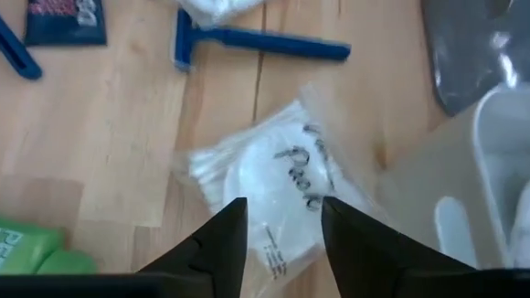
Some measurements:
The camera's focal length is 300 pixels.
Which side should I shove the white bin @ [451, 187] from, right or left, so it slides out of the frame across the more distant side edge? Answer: right
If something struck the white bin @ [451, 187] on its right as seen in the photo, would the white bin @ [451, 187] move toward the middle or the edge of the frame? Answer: the middle
